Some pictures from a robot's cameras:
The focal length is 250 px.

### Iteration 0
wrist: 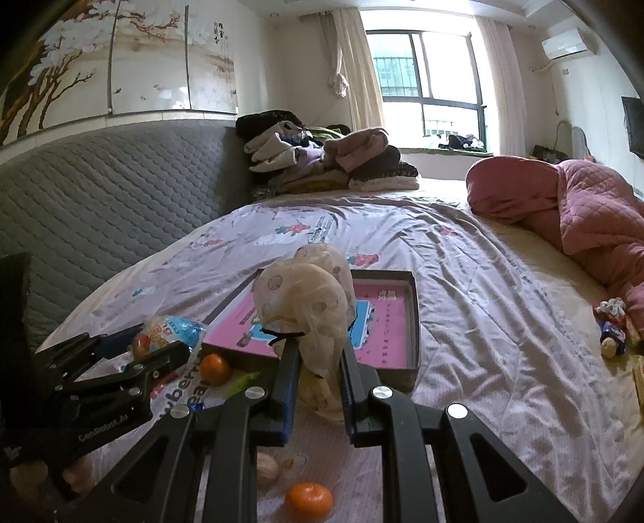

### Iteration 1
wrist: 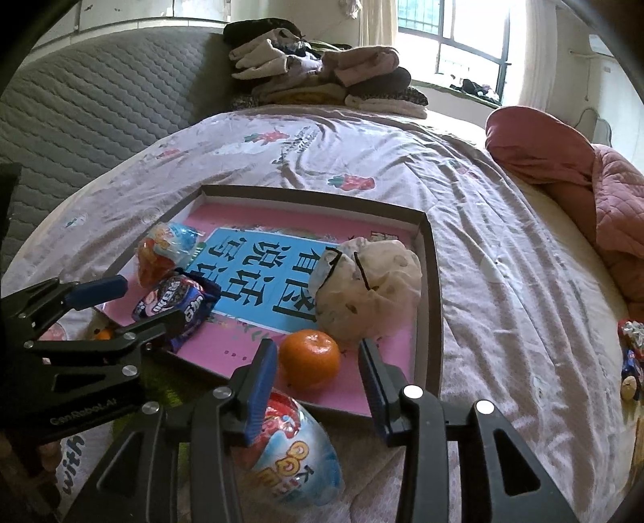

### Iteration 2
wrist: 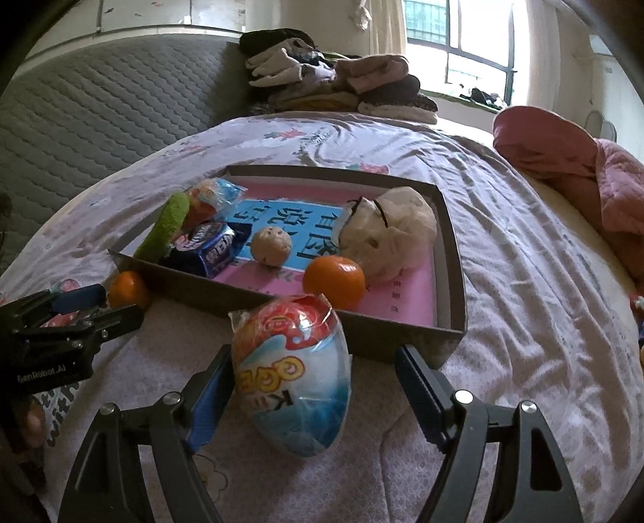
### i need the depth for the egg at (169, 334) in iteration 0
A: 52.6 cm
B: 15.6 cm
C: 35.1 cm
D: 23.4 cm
B

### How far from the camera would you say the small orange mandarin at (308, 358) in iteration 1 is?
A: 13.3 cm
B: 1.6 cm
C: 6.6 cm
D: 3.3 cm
A

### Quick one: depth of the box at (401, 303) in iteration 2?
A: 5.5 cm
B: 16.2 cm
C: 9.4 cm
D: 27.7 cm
B

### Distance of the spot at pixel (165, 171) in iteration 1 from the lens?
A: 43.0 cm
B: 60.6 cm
A

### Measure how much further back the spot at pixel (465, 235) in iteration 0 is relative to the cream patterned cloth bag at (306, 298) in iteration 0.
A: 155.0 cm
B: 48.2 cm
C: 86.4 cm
B

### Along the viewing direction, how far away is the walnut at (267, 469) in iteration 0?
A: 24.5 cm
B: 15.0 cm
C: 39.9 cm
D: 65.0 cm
B

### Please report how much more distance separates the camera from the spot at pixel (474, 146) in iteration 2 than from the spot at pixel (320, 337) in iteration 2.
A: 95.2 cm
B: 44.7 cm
B

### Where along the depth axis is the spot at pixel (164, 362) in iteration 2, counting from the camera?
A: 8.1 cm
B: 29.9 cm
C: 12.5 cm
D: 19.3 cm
C

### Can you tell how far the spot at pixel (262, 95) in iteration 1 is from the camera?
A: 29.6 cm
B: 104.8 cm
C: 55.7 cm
B

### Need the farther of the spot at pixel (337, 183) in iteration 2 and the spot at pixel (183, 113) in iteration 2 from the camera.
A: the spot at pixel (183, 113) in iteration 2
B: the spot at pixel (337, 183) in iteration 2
A

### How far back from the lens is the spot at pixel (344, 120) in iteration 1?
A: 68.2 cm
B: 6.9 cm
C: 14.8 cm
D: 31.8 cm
A

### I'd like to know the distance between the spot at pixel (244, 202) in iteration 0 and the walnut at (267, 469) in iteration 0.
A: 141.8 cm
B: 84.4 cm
A

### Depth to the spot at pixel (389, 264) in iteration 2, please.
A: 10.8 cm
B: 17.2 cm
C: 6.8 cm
B

